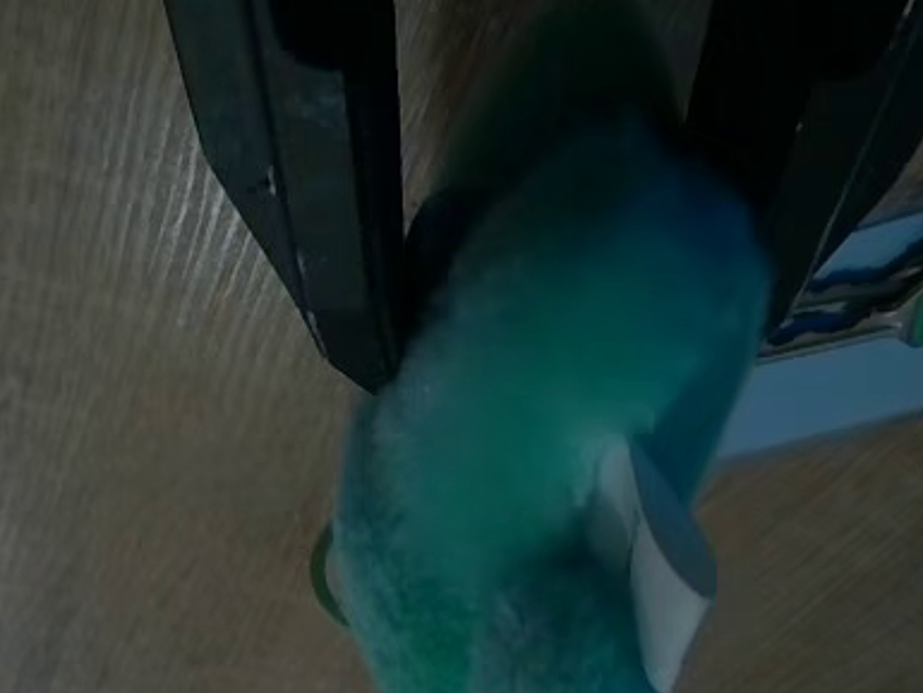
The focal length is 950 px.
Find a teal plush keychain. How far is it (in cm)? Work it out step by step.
Position in the image: (531, 459)
Endpoints: (403, 360), (723, 425)
Size in pixels = sqrt((723 - 403)^2 + (425 - 360)^2) = 327 px
Physical size ≈ 2.9 cm
Distance from the camera = focal length * physical size / size in pixels = 950 * 2.9 / 327 = 8.4 cm
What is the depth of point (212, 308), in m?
0.171
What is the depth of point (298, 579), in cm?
23.6
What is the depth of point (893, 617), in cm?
26.4
